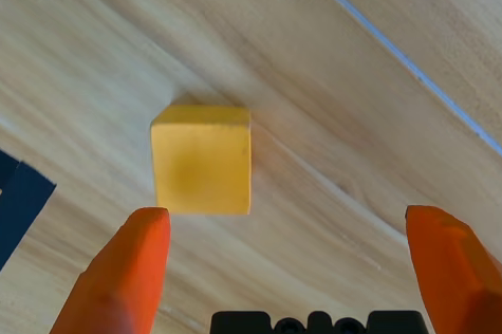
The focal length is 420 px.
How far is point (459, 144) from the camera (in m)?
0.21
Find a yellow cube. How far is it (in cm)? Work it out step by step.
Location: (201, 158)
Edge pixels: (152, 159), (251, 159)
Size in pixels = 251 − 152 = 99 px
Real size ≈ 3.9 cm
Distance from the camera = focal length × real size / size in pixels = 420 × 3.9 / 99 = 16.5 cm
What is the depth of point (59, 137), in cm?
19.9
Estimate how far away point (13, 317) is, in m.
0.24
